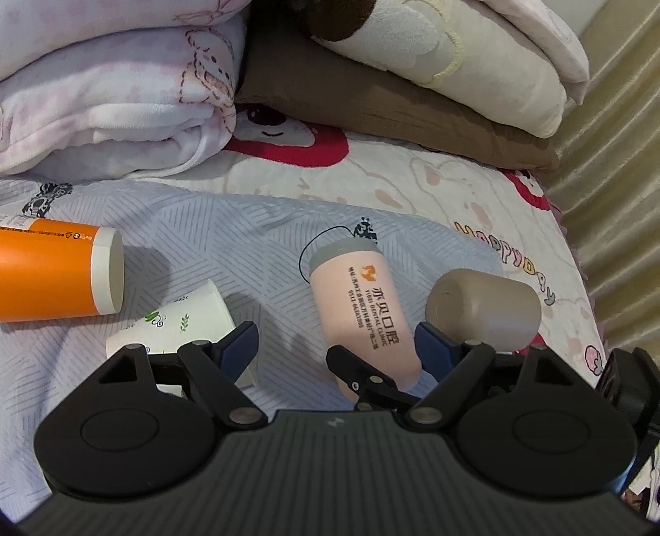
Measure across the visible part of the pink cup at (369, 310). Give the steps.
True size ≈ 5.7 cm
Endpoints: (323, 331), (398, 299)
Size in pixels = √((398 − 323)² + (331 − 299)²) = 82 px
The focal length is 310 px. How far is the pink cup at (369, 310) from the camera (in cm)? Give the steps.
Distance from the camera = focal length × true size / size in pixels = 310 × 5.7 / 82 = 21.5 cm
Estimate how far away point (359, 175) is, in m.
0.380
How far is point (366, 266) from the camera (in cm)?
21.2
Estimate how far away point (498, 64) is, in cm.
32.2
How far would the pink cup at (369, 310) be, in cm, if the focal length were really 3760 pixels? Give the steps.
Distance from the camera = focal length × true size / size in pixels = 3760 × 5.7 / 82 = 261.4 cm
